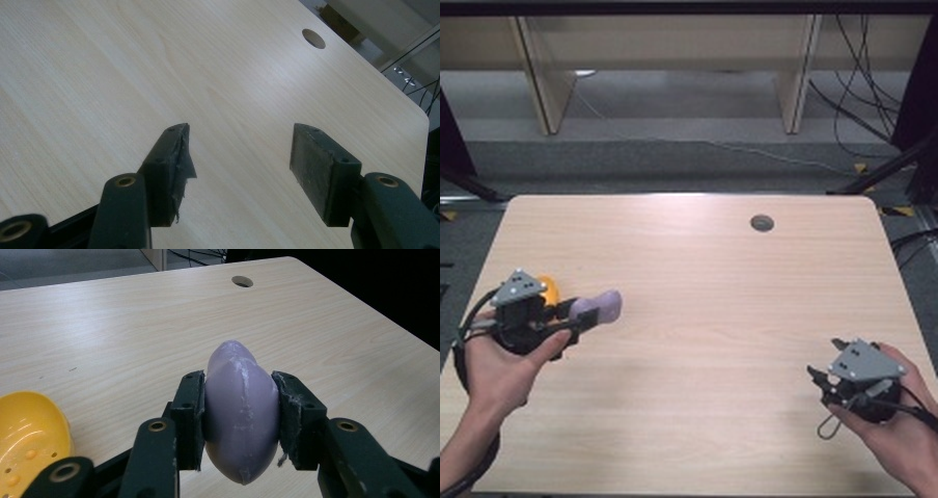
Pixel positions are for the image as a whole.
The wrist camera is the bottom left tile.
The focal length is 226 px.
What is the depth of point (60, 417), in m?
0.192
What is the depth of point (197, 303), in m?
0.418
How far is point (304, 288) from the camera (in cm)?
53.6
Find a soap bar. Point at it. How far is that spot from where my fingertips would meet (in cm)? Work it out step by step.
Where the fingertips would meet: pixel (239, 388), depth ≈ 11.4 cm
Soap bar: pixel (241, 409), depth ≈ 7.7 cm
Ahead = object depth - fingertip depth = 7.7 - 11.4 = -3.7 cm
Right of the fingertips ≈ -0.2 cm
Down from the fingertips ≈ 0.5 cm
Total distance = √(ahead² + right² + down²) = √((-3.7)² + (-0.2)² + 0.5²) = 3.7 cm
